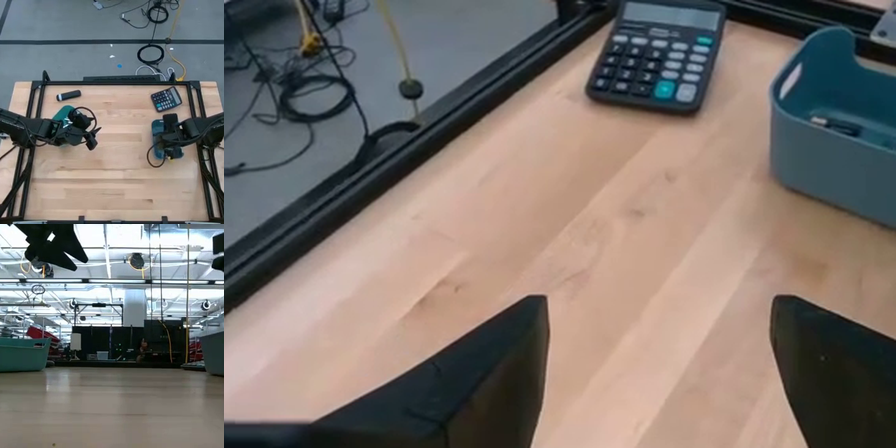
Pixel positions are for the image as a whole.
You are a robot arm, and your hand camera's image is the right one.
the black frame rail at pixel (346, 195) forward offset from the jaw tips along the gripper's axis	31.3 cm.
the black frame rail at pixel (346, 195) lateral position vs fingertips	Left: 23.9 cm.
